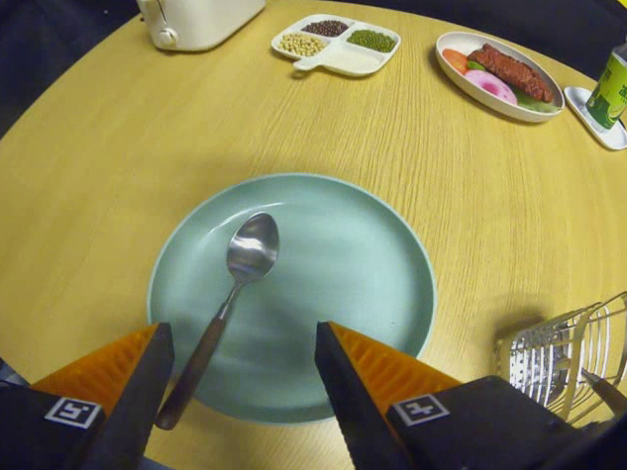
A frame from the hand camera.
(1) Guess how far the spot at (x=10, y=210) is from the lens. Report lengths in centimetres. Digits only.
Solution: 27.4
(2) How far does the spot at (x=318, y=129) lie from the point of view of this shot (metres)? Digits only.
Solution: 0.322
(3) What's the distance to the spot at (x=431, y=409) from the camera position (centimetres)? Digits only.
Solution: 7.6
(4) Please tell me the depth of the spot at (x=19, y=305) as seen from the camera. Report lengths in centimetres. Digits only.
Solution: 22.6
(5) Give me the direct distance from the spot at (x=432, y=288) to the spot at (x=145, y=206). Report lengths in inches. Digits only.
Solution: 10.5
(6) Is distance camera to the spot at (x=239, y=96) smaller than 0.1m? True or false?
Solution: False
